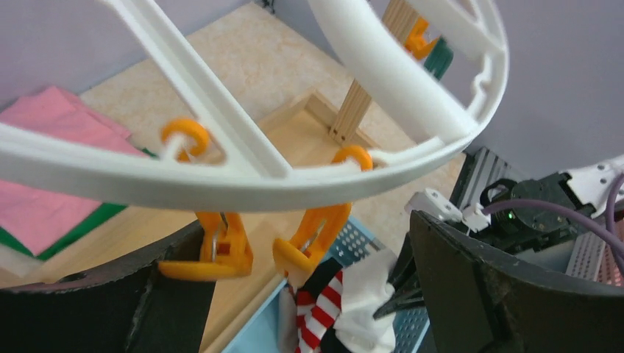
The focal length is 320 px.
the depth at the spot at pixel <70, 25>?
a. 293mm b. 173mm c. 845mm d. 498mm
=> d
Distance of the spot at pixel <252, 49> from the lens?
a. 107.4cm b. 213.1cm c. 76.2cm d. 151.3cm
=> c
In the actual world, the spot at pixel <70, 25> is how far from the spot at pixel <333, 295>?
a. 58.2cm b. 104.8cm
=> a
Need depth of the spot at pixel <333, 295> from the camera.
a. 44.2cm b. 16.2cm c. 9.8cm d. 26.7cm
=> a
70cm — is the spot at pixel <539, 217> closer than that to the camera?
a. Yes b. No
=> a
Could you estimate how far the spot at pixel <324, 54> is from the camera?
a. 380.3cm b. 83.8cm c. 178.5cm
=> b
